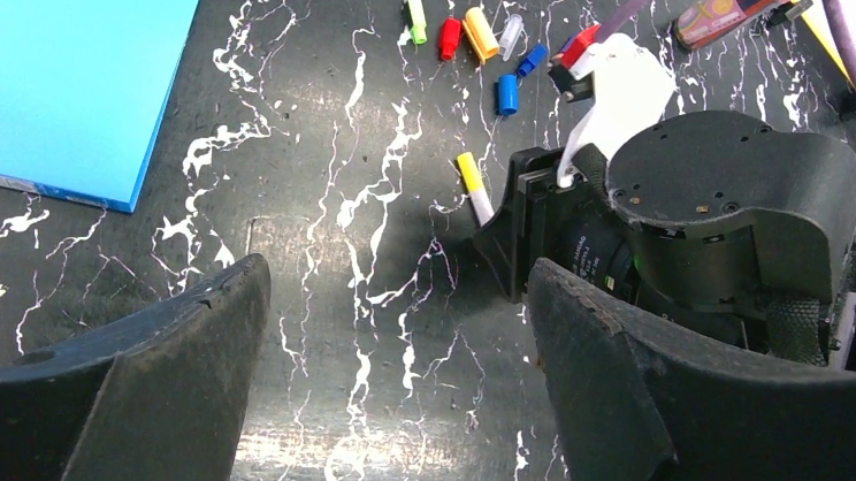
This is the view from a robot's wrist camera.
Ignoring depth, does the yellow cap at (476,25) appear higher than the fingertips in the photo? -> yes
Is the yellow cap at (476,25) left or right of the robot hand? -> right
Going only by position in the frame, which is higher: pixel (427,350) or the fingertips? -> the fingertips
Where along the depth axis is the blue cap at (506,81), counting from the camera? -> 417 mm
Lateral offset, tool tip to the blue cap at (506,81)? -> right by 87 mm
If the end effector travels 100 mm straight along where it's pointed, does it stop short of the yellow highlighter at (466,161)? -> yes
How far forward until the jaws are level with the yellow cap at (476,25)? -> 297 mm
